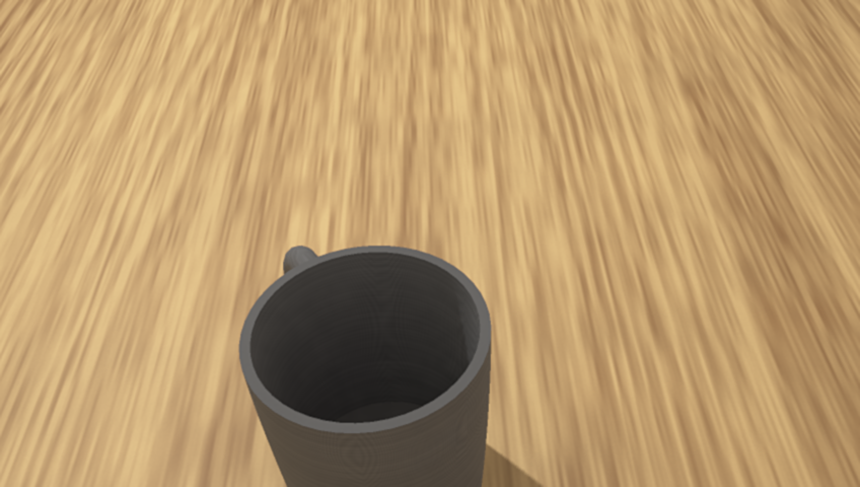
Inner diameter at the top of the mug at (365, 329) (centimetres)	6.6
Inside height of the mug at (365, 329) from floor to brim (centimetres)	7.0
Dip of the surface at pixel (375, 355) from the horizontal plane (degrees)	86
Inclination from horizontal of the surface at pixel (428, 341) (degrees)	87
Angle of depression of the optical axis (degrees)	42
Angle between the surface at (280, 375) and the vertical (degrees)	3
